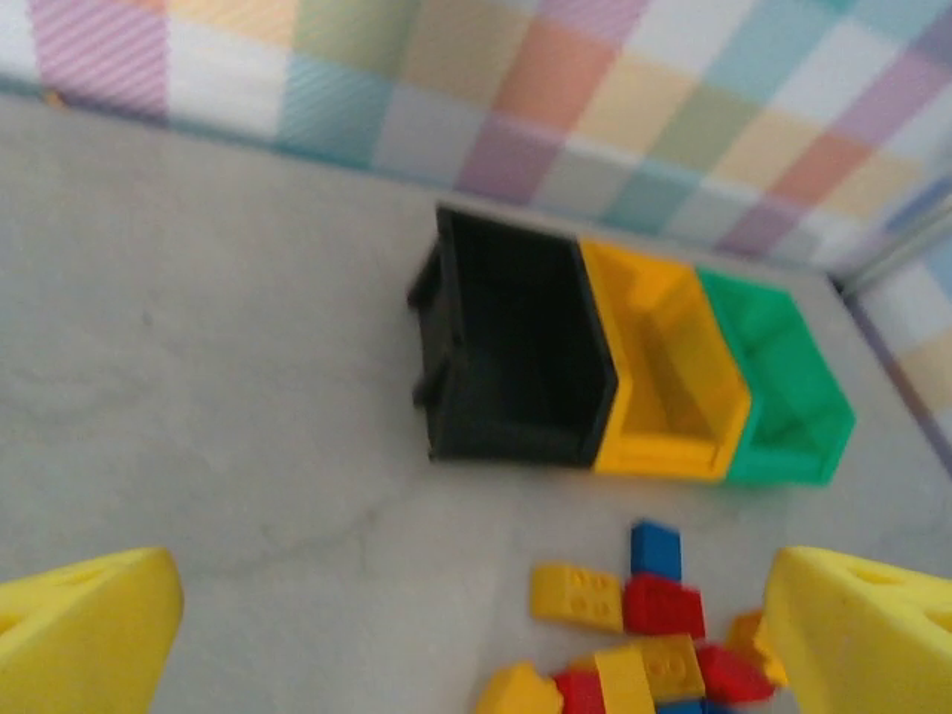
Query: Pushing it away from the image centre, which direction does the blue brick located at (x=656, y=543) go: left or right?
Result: Right.
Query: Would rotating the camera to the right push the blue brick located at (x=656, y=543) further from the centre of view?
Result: No.
